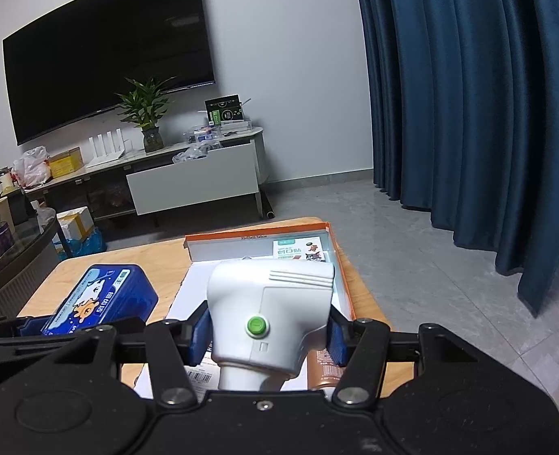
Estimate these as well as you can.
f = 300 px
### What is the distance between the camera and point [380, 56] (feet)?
4.5 ft

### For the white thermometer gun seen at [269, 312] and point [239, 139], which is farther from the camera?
point [239, 139]

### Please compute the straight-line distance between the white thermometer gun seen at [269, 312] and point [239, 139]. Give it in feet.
4.5 ft

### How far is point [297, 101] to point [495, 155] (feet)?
3.8 ft

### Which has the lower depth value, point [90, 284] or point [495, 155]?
point [90, 284]

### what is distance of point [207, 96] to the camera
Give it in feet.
5.3 ft

